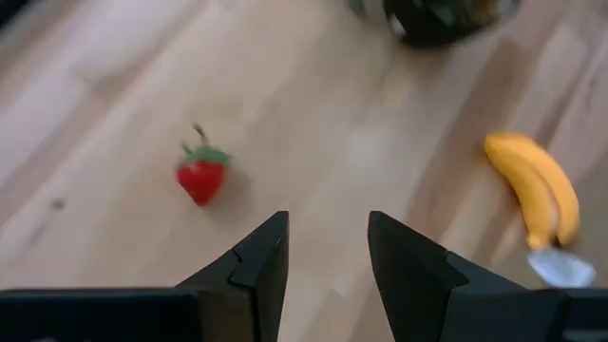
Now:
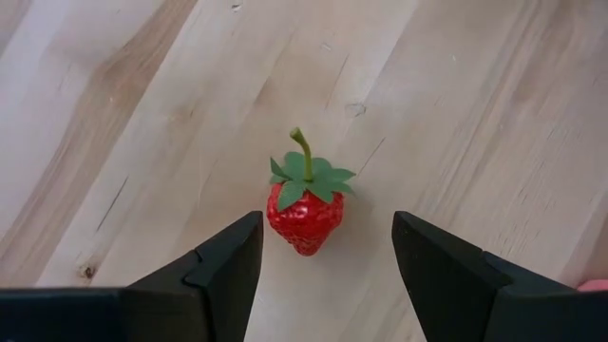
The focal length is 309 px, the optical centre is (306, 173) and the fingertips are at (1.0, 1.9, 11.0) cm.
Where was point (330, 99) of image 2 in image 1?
[230, 115]
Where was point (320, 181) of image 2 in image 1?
[210, 156]
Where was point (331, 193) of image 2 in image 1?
[215, 163]
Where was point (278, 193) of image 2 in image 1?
[183, 162]
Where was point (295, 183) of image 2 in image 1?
[194, 156]
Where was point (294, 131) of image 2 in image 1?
[195, 124]
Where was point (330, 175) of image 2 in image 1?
[217, 153]
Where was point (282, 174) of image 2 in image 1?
[187, 149]
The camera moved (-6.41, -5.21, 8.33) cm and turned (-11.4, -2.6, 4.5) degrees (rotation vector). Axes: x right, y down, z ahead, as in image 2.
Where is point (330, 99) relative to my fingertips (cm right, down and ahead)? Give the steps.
Match in image 1: (230, 115)
Lens distortion: small
Corrected for the turn = (230, 115) rotated by (11.4, 2.6, -4.5) degrees = (234, 55)
Parallax in x = 234 − 330 = -96 px
Pixels from centre = 234 − 306 = -72 px
Depth = (focal length × move right − pixels from centre × move ahead) / parallax = (309 × (-6.41) − (-72) × 8.33) / (-96) = (-1980.69 − (-599.76)) / (-96) = -1380.93 / (-96) = 14.4 cm
Right of the camera = (x − centre x) × depth / focal length = (330 − 306) × 14.4 / 309 = 1.1 cm
Down from the camera = (y − centre y) × depth / focal length = (99 − 173) × 14.4 / 309 = -3.4 cm
From the fingertips = (right, down, depth) − fingertips = (1.1, -3.4, 14.4) − (1.0, 1.9, 11.0) = (0.1, -5.3, 3.4) cm
Would the fingertips close on that exact spot? no
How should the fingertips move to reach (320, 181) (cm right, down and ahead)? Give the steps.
Match in image 1: (210, 156)
Lens distortion: small
Corrected for the turn = (210, 156) rotated by (11.4, 2.6, -4.5) degrees = (219, 101)
Parallax in x = 219 − 320 = -101 px
Pixels from centre = 219 − 306 = -87 px
Depth = (focal length × move right − pixels from centre × move ahead) / parallax = (309 × (-6.41) − (-87) × 8.33) / (-101) = (-1980.69 − (-724.71)) / (-101) = -1255.98 / (-101) = 12.4 cm
Right of the camera = (x − centre x) × depth / focal length = (320 − 306) × 12.4 / 309 = 0.6 cm
Down from the camera = (y − centre y) × depth / focal length = (181 − 173) × 12.4 / 309 = 0.3 cm
From the fingertips = (right, down, depth) − fingertips = (0.6, 0.3, 12.4) − (1.0, 1.9, 11.0) = (-0.4, -1.6, 1.4) cm
Would the fingertips close on that exact spot? no
